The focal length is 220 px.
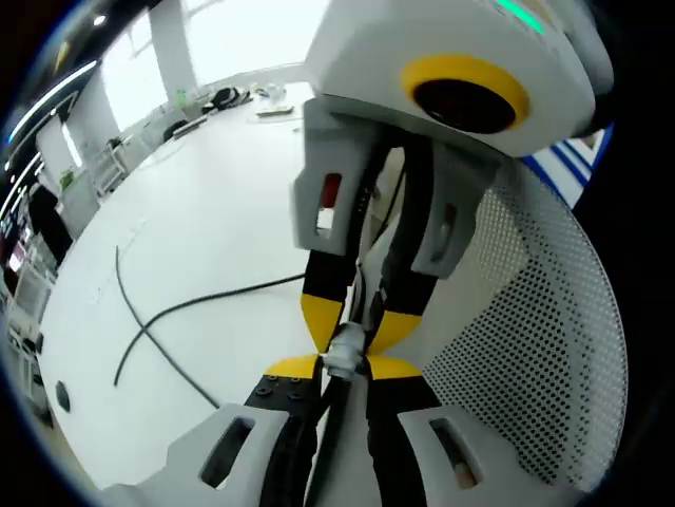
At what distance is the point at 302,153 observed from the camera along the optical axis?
0.534 meters

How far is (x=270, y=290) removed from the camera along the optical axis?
0.978 feet

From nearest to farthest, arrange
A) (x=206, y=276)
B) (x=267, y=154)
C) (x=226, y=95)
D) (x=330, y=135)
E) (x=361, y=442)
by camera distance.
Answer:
(x=330, y=135), (x=361, y=442), (x=206, y=276), (x=267, y=154), (x=226, y=95)

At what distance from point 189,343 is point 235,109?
131.2cm

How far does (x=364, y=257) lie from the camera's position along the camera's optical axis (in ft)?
1.071

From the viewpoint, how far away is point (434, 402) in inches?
2.38

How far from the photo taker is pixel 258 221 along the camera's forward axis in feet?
1.261

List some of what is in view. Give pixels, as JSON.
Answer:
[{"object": "small pale cable gland", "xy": [344, 353]}]

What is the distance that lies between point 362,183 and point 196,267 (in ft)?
1.171

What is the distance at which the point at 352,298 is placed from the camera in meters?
0.292

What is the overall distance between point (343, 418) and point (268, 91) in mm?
1520

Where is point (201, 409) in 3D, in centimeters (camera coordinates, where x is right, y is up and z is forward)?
(-17.6, -19.4, 19.0)

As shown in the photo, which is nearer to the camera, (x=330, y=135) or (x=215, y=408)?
(x=330, y=135)

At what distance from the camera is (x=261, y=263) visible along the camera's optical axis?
327mm

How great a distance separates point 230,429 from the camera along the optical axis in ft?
0.144

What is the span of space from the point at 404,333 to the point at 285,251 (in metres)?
0.267

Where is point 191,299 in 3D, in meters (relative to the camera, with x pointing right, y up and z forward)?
(-0.235, -0.069, 0.289)

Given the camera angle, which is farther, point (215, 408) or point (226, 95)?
point (226, 95)
